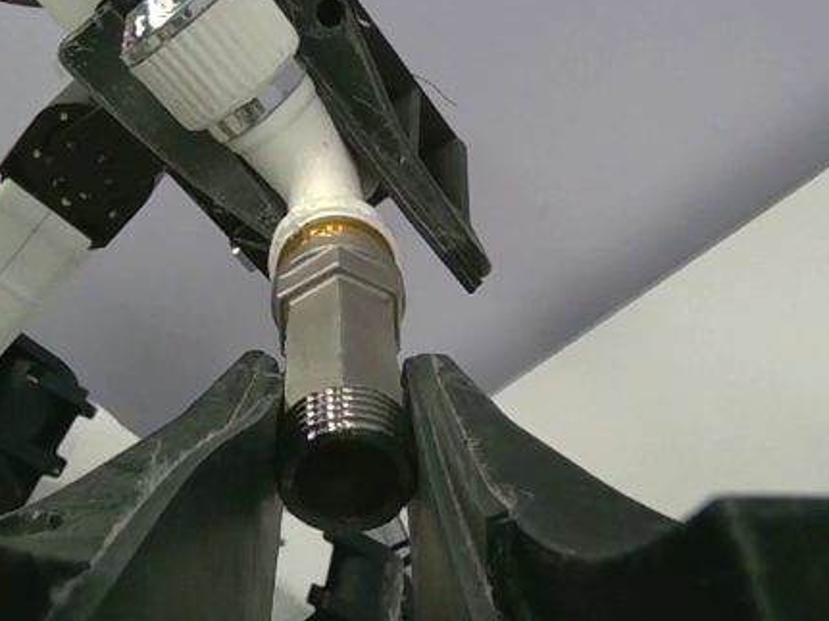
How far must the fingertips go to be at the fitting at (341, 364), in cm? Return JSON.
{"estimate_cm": 2.2}
